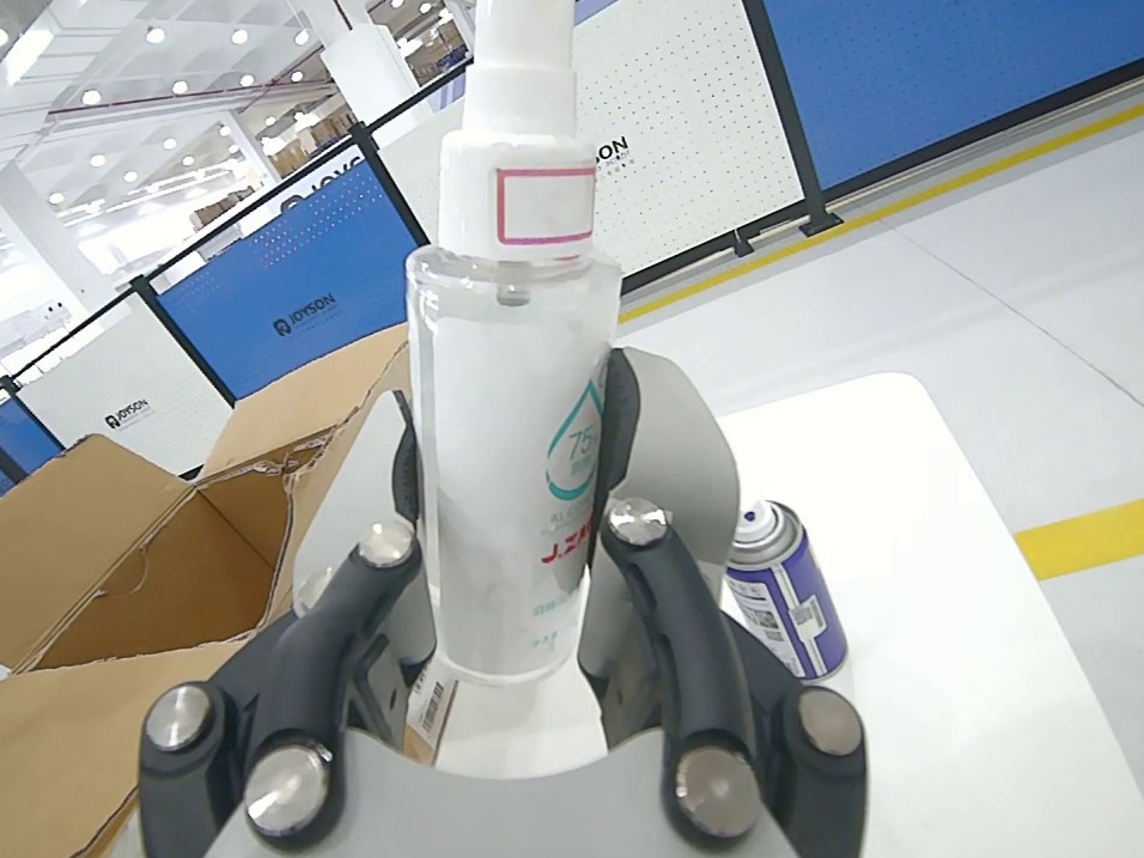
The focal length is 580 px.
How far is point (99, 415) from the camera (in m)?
3.299
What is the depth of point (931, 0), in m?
1.847
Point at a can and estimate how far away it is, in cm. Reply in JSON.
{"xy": [778, 583], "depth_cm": 26.2}
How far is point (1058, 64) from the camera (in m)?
1.856
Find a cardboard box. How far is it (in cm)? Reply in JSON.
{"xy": [108, 579], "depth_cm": 49.0}
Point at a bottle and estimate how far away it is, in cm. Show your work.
Position in the image: (512, 303)
Edges: (410, 319), (618, 312)
Size in the image = √((618 - 410)² + (319 - 312)²) = 208 px
Actual size ≈ 3.5 cm
Distance from the camera = focal length · actual size / size in the image = 580 · 3.5 / 208 = 9.8 cm
